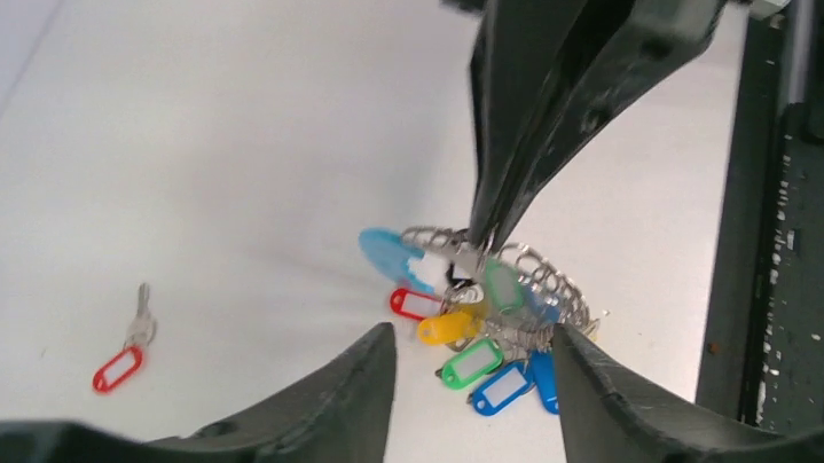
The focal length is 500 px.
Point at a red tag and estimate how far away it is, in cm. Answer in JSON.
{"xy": [417, 306], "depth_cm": 38.3}
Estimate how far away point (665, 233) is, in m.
0.375
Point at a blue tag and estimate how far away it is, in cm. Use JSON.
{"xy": [542, 373], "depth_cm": 35.1}
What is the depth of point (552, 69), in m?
0.137
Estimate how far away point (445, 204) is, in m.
0.405
